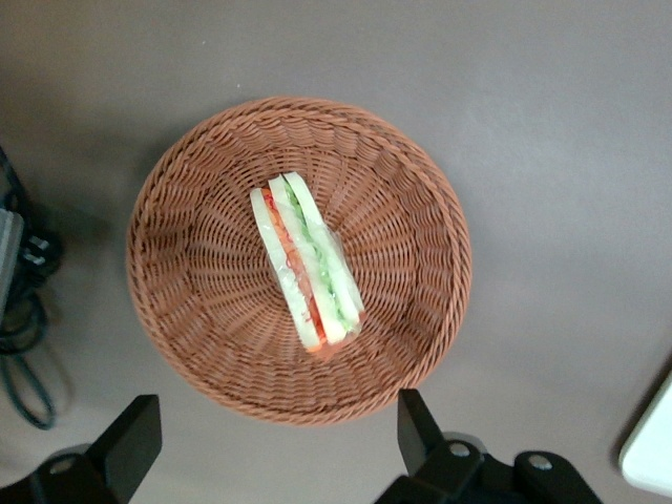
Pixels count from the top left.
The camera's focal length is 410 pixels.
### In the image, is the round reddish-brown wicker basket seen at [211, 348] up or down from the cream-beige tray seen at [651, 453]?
up

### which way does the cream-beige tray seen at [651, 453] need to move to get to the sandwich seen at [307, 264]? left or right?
left

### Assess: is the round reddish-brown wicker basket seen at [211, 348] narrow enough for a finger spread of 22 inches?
yes

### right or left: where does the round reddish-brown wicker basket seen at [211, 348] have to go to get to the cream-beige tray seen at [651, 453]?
right

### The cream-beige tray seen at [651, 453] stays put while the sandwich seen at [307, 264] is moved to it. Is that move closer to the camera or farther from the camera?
farther

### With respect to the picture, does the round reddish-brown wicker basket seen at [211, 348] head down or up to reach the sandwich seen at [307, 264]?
up

